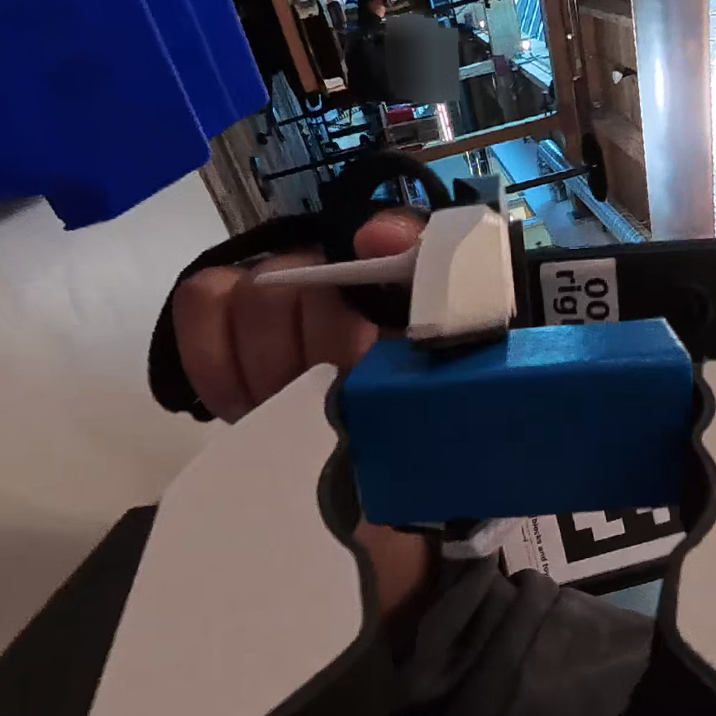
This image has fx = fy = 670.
Relative to the camera, pixel x=410, y=399 sits at a depth of 11.6 centimetres.
Seen from the camera, pixel x=45, y=18 lies at a depth of 30.8 centimetres.
Pixel x=275, y=467 has a depth from the camera of 10.1 centimetres.
Measured from the camera, pixel x=282, y=252 is 22.8 centimetres away.
The estimated depth of pixel x=386, y=687 from the camera is 7.5 centimetres.
In camera coordinates, pixel x=487, y=567 has a depth of 45.5 centimetres.
In camera coordinates, pixel x=377, y=469 has a depth of 12.2 centimetres.
